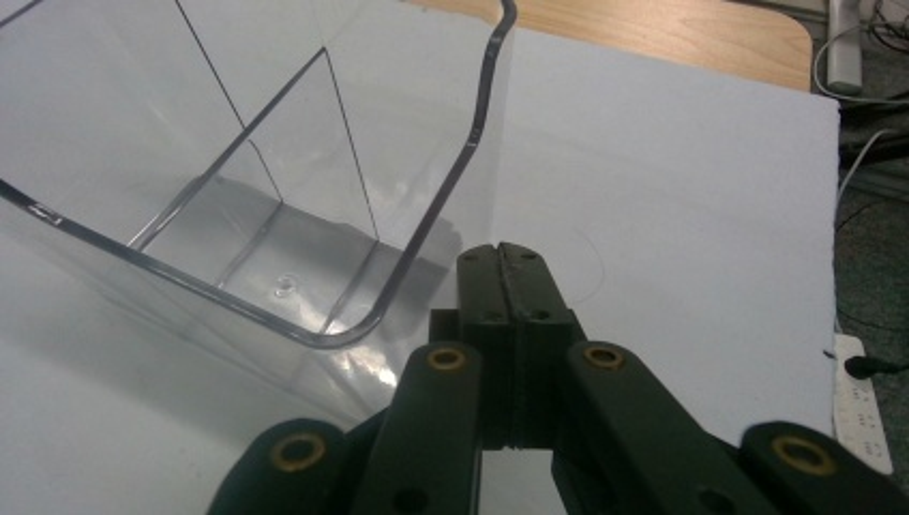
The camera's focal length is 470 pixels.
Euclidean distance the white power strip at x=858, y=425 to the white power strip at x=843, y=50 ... 938 mm
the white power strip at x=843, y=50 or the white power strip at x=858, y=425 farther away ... the white power strip at x=843, y=50
